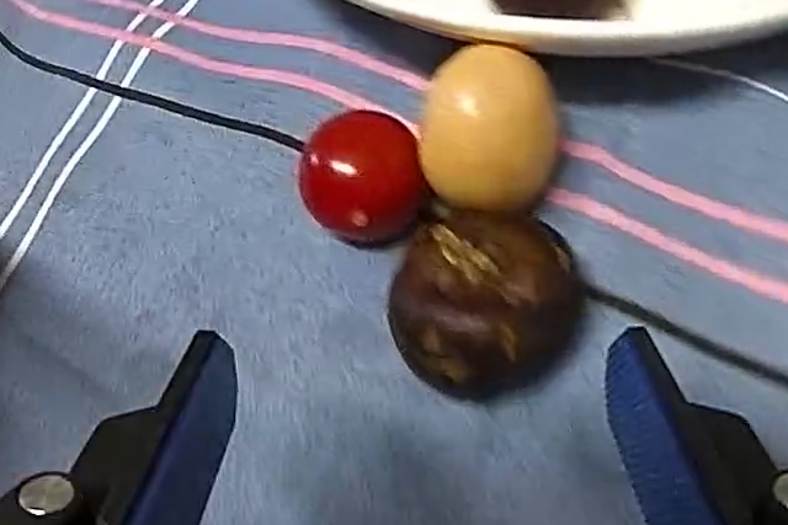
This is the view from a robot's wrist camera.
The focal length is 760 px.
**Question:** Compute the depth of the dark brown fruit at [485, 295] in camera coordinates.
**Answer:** 15.4 cm

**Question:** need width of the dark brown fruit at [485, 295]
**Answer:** 4.0 cm

